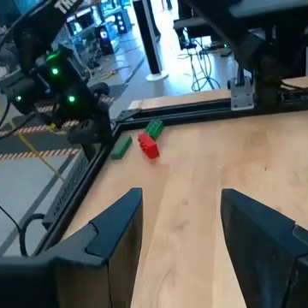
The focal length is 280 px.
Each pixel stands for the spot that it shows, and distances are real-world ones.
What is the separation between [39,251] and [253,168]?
377 millimetres

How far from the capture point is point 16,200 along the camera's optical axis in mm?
2088

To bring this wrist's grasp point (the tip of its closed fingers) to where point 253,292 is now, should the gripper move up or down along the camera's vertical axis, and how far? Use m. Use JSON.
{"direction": "down", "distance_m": 0.020}

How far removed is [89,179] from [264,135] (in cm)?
36.5

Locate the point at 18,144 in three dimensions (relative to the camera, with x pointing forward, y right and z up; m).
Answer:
(2.924, -1.425, 0.103)

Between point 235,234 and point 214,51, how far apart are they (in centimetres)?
399.5

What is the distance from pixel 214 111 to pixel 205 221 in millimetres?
316

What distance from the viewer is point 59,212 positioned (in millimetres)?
491

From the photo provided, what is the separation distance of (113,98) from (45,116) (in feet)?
9.25

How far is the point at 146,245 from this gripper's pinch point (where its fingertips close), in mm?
320

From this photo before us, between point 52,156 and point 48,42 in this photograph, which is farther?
point 52,156

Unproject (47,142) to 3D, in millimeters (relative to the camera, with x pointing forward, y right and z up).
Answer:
(2795, -1069, 116)

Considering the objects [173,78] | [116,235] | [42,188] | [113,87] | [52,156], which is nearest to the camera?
[116,235]

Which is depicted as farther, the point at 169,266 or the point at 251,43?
the point at 251,43

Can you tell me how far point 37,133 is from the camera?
303.4 cm

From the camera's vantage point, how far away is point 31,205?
1.99m

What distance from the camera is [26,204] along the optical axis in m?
2.01

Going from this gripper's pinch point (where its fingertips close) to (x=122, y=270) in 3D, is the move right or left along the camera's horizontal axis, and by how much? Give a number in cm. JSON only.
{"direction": "left", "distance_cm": 2.0}

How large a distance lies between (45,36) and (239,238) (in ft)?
1.61

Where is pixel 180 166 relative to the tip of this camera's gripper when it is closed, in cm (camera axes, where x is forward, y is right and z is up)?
(43.2, 4.1, -0.4)

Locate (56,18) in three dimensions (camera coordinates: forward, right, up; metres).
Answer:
(0.462, -0.163, 0.225)

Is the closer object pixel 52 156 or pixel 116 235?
pixel 116 235

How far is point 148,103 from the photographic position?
2.710 feet

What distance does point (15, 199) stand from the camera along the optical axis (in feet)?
6.91

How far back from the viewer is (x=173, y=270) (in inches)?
14.26

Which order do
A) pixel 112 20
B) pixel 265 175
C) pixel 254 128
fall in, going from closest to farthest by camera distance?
pixel 265 175
pixel 254 128
pixel 112 20

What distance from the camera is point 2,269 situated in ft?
0.12
